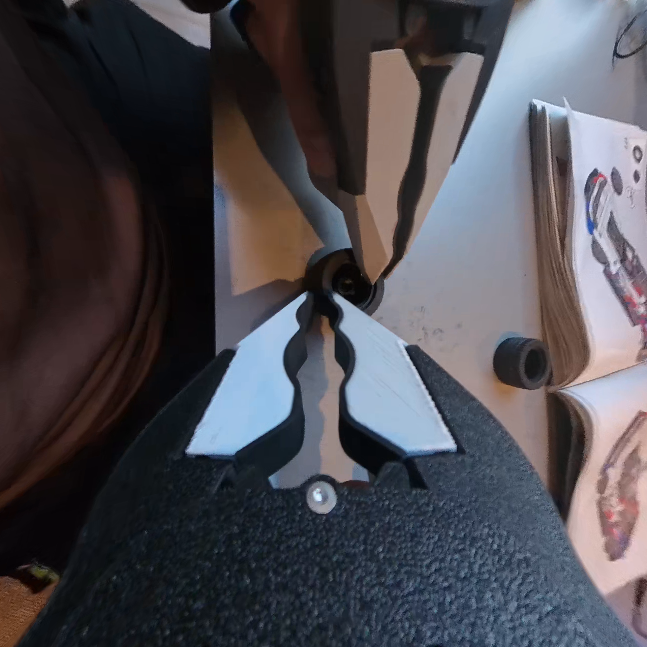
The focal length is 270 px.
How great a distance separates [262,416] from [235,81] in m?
0.187

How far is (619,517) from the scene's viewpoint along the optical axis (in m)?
0.313

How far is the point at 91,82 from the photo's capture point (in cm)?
19.7

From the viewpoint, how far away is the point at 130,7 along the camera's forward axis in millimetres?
222

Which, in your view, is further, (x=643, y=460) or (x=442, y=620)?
(x=643, y=460)

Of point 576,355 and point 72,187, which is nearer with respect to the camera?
point 72,187

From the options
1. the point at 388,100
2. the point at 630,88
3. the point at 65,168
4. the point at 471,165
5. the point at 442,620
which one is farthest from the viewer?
the point at 630,88

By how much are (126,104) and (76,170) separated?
4.79 inches

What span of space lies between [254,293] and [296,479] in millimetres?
120

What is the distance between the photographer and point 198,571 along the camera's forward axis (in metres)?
0.042

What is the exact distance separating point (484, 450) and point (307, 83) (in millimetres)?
129

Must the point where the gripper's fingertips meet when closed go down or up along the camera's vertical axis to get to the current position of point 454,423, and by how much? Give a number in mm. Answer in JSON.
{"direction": "down", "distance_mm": 40}

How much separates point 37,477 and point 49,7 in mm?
311

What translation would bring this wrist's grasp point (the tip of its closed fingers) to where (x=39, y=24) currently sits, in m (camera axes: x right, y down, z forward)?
(-0.196, -0.193, 0.035)

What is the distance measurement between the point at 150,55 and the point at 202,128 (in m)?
0.060

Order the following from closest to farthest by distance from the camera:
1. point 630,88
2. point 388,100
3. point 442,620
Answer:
1. point 442,620
2. point 388,100
3. point 630,88

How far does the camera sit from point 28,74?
0.380ft

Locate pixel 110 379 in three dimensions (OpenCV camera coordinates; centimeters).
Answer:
(-12.4, 3.2, 15.8)

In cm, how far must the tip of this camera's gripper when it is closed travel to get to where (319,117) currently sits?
8.1

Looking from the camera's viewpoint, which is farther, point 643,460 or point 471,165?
point 643,460

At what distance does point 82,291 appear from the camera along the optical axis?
0.130 metres

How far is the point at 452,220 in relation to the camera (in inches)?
8.56

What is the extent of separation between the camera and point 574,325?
0.238m

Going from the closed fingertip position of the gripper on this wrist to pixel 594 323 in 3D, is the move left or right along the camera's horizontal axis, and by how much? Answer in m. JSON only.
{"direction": "right", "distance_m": 0.237}

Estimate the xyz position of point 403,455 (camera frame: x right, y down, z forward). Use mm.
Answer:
(19, 31, 63)

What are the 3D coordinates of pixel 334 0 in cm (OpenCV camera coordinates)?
(0.3, -8.1, 6.8)

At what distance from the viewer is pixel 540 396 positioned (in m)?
0.263
